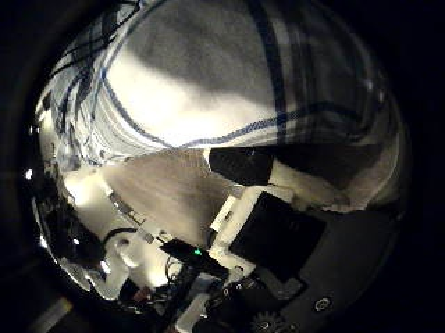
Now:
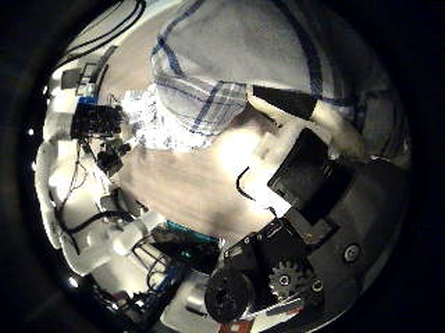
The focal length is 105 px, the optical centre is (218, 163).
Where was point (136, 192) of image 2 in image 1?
[128, 203]
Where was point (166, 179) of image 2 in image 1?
[144, 205]
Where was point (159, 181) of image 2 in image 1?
[139, 203]
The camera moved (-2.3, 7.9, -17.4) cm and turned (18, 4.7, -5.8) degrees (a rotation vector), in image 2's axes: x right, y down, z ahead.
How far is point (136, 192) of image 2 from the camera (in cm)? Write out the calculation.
Match in image 1: (128, 203)
Lens distortion: too large to triangulate
Depth by eye ≈ 41.1 cm
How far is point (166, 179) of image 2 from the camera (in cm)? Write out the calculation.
Match in image 1: (144, 205)
Lens distortion: too large to triangulate
Depth by eye ≈ 32.1 cm
